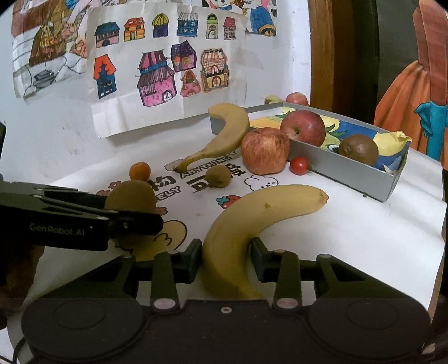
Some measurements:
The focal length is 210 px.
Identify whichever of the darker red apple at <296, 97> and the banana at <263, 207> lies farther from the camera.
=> The darker red apple.
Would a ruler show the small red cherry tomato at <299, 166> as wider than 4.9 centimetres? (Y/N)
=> N.
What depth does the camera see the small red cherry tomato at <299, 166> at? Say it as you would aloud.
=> Twenty-six centimetres.
